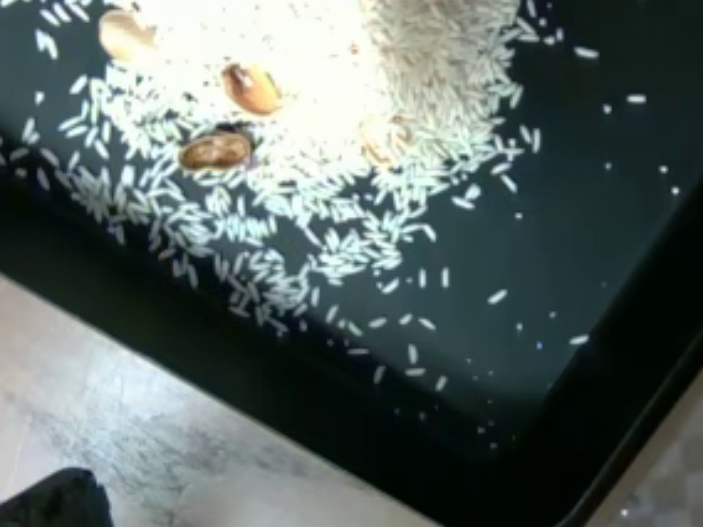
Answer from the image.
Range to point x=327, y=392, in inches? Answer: Approximately 10.0 in.
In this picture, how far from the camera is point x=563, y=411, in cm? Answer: 25.1 cm.
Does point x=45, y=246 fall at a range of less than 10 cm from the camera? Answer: Nope.
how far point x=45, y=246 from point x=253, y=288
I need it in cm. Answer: Just about 6.0 cm.
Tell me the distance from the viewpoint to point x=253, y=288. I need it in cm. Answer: Maybe 25.3 cm.
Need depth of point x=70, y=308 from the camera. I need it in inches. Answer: About 8.7 in from the camera.
